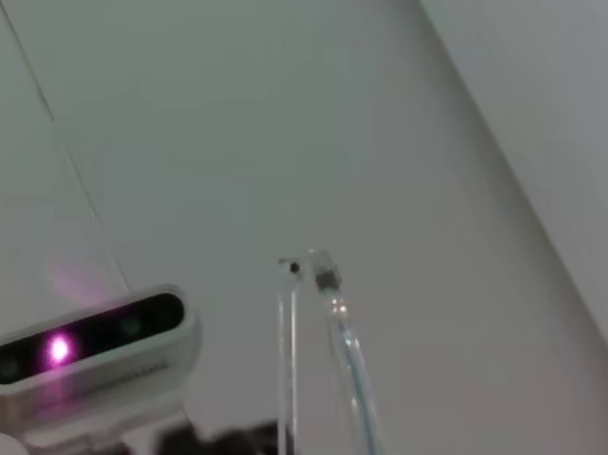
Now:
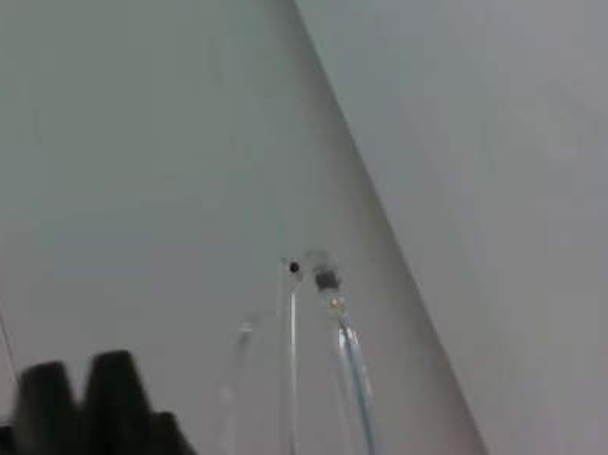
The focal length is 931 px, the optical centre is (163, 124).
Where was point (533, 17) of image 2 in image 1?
out of view
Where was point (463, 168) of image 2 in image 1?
out of view
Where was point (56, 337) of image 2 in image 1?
[132, 184]
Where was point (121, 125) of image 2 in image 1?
out of view
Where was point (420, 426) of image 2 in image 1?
[480, 219]
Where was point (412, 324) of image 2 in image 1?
[465, 127]
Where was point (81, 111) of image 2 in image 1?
out of view
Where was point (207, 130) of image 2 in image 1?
out of view
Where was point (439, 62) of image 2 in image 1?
out of view
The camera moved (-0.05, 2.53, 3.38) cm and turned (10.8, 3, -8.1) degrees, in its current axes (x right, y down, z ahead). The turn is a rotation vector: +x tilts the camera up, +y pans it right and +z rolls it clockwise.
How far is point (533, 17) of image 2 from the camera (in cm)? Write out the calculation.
In image 1: out of view, so can't triangulate
Depth ≈ 62.1 cm
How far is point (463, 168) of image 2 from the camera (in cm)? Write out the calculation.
In image 1: out of view, so can't triangulate
Depth ≈ 74.0 cm
